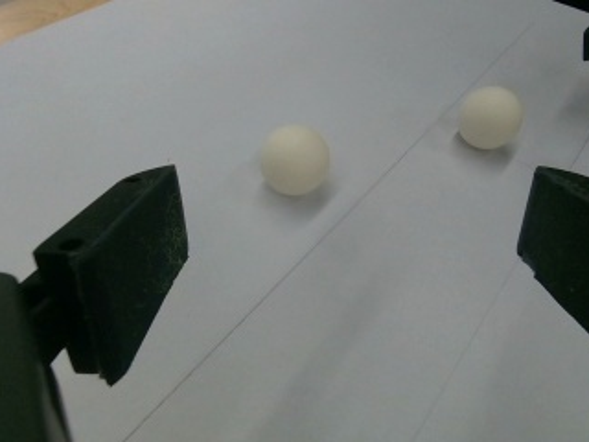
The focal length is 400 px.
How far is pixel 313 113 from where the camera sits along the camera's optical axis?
0.284 metres

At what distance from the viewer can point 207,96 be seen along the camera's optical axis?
11.55 inches

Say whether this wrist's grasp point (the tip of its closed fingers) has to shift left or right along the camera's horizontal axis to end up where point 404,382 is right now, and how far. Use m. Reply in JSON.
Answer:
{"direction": "right", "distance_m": 0.036}

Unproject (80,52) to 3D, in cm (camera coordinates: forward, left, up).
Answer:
(32.4, 16.6, 13.1)

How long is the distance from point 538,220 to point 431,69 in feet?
0.874

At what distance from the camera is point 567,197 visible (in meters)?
0.079

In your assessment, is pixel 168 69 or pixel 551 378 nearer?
pixel 551 378

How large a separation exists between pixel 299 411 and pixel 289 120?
186 millimetres

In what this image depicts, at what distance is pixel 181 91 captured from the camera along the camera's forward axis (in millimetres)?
297

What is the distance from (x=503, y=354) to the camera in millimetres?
182

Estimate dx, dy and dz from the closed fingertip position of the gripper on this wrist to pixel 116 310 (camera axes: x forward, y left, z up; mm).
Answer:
(-34, 45, -20)

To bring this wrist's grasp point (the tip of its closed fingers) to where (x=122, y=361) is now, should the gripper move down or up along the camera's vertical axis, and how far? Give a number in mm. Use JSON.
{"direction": "down", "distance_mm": 30}

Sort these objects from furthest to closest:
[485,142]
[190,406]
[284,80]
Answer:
[284,80]
[485,142]
[190,406]

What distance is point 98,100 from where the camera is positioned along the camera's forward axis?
28.9 centimetres

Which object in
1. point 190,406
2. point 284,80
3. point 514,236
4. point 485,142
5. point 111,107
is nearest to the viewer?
point 190,406

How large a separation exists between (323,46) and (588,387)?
297 millimetres

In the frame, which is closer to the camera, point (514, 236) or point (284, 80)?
point (514, 236)

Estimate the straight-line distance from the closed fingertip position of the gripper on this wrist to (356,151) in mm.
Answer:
162

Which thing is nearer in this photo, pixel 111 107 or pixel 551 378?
pixel 551 378

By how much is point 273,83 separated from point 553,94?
22.2 centimetres

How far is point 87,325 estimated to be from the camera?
70mm

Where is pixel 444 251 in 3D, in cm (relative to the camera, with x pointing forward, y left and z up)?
(21.6, -8.4, -1.7)

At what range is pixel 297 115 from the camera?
0.282 meters

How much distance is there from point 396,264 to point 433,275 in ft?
0.066

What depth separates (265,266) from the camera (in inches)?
8.31

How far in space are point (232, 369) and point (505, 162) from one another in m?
0.212

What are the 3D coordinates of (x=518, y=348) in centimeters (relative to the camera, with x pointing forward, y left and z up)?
(18.4, -10.8, -6.2)
